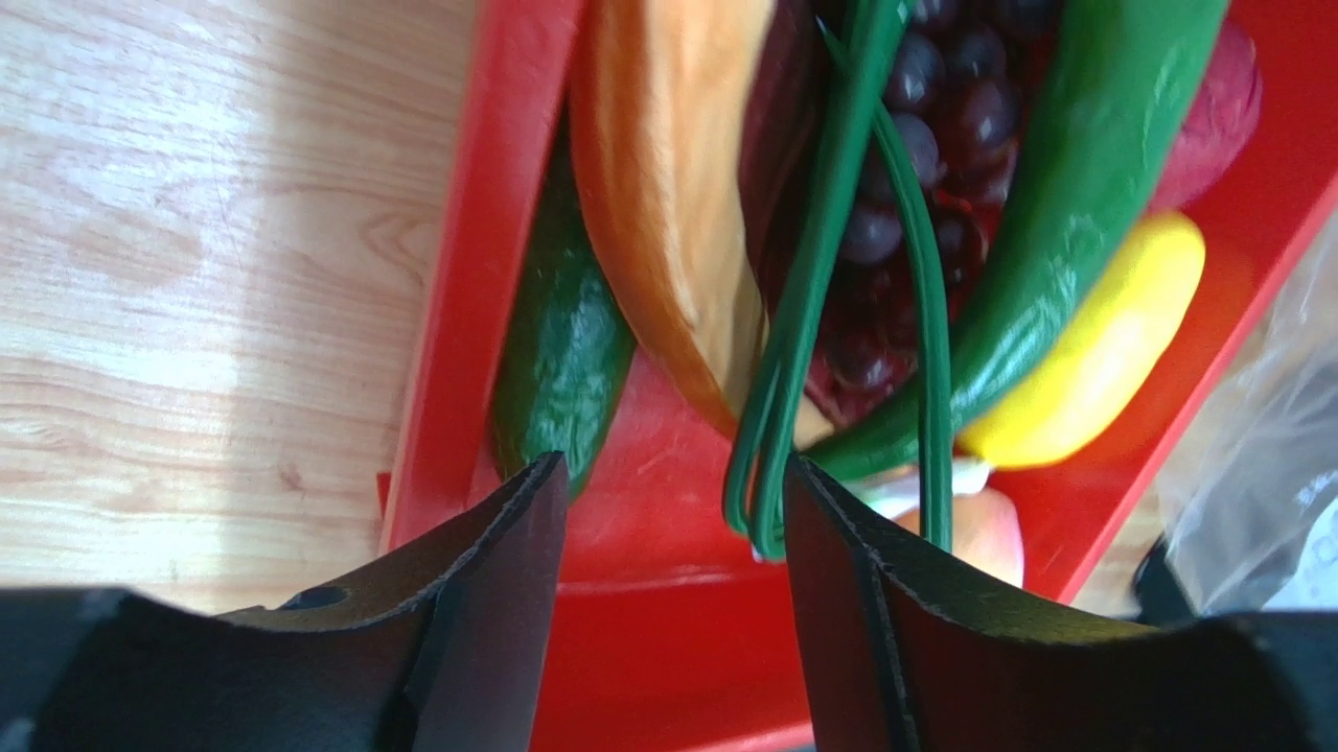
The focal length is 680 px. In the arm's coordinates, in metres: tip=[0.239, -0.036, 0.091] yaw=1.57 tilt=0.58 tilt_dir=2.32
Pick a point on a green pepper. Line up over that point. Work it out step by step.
Green pepper: pixel (1135, 43)
Where the gripper would land: (604, 381)
Gap right in the picture: about 0.093 m
Gap up in the picture: about 0.084 m
Picture right, in the arm's axes = (cos(yaw), sin(yaw)) = (cos(1.57), sin(1.57)) = (0.001, 1.000)
Picture up, in the arm's axes = (-sin(yaw), cos(yaw)) = (-1.000, 0.001)
Move = gap right * picture right + gap up * picture up = 0.093 * (0.001, 1.000) + 0.084 * (-1.000, 0.001) = (-0.084, 0.093) m
Goal = tip + move = (0.239, -0.036) + (-0.084, 0.093) = (0.155, 0.057) m
Distance to move = sqrt((-0.084)^2 + 0.093^2) = 0.125 m
Lined up already (within 0.02 m)? 0.125 >= 0.02, so no
